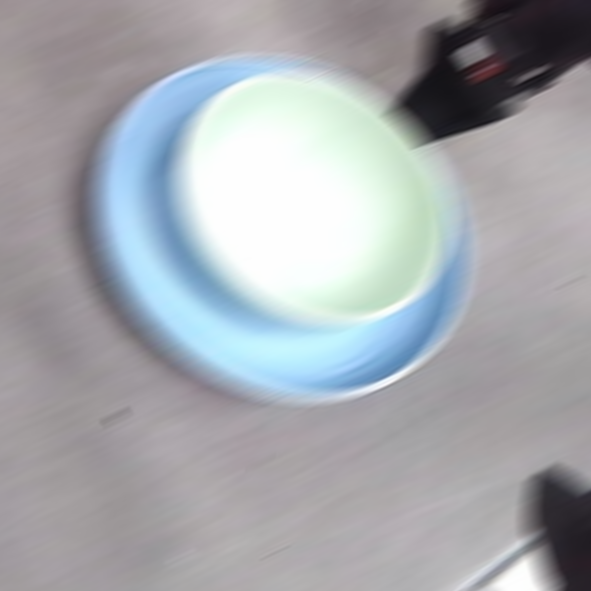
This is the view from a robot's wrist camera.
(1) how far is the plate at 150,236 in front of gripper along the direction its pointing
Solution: 28.6 centimetres
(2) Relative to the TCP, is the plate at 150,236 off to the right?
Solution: no
